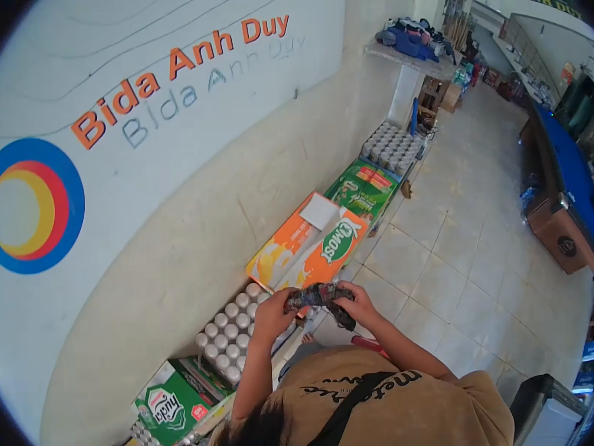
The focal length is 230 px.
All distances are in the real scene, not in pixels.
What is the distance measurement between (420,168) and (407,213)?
55.3 centimetres

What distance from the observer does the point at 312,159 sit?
76.1cm

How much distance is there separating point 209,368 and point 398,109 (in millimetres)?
1714

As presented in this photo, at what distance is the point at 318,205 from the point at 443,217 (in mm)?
1305

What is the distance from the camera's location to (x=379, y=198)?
104.0 cm

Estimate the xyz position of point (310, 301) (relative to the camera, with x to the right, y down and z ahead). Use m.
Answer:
(0.027, 0.165, 0.458)

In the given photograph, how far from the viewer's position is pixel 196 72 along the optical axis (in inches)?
8.95

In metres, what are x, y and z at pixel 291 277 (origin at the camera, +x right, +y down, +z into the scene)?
(-0.020, 0.182, 0.749)

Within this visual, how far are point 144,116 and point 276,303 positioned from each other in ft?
1.371

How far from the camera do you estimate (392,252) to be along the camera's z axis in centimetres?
149.6

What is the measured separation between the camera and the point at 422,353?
0.355 m

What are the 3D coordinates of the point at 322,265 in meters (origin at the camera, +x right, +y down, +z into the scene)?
(0.089, 0.149, 0.788)

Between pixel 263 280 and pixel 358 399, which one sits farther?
pixel 263 280

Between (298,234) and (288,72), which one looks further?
(298,234)

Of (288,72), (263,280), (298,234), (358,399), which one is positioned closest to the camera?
(358,399)

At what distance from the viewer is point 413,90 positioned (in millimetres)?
1010

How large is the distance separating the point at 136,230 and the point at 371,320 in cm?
45.7

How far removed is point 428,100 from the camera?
158.7 cm

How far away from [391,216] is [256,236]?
1.211 m

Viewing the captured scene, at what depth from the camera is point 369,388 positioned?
9.05 inches

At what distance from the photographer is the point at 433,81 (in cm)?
138.8

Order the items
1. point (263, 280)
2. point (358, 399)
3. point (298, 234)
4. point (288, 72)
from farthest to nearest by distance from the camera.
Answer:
point (298, 234), point (263, 280), point (288, 72), point (358, 399)

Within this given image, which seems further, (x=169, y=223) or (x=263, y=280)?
(x=263, y=280)
